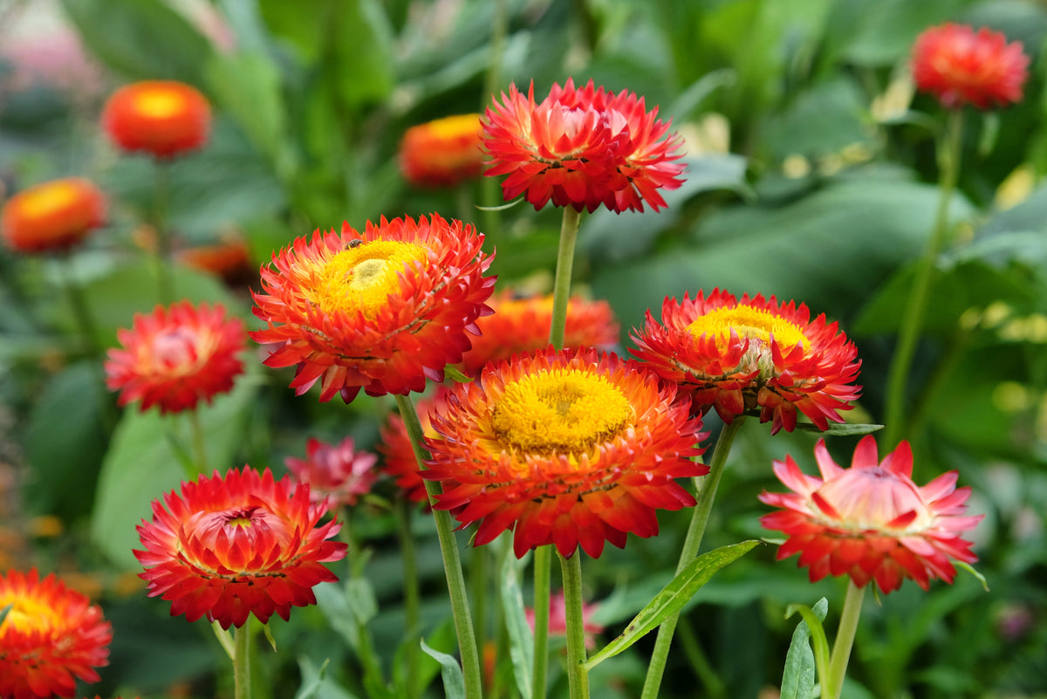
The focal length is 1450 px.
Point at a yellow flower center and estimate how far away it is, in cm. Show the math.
Position in the image: (560, 413)
Opposite edges: (491, 418), (630, 406)
Size in the image = √((630 − 491)² + (418 − 406)²) = 140 px
Real size ≈ 2.9 cm
Distance from the camera = focal length × real size ÷ size in the image = 1450 × 2.9 ÷ 140 = 30.0 cm
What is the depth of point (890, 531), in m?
0.29
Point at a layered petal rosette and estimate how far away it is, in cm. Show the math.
Position in the image: (562, 451)
Opposite edges: (433, 455), (701, 449)
Size in the image = √((701 − 433)² + (455 − 449)²) = 268 px
Real size ≈ 5.4 cm
Distance from the camera = focal length × real size ÷ size in the image = 1450 × 5.4 ÷ 268 = 29.2 cm
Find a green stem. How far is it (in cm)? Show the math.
Position in the image: (923, 284)
Opposite edges: (886, 445), (961, 112)
Size in the image = √((961 − 886)² + (445 − 112)²) = 341 px
Real size ≈ 13.3 cm
Distance from the camera = focal length × real size ÷ size in the image = 1450 × 13.3 ÷ 341 = 56.6 cm
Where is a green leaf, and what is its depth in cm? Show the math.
Position in the image: (671, 598)
Opposite edges: (587, 668), (757, 541)
Size in the image = √((757 − 587)² + (668 − 541)²) = 212 px
Real size ≈ 4.5 cm
Distance from the camera = focal length × real size ÷ size in the image = 1450 × 4.5 ÷ 212 = 30.8 cm
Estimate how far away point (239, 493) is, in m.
0.34
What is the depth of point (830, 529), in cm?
29.0
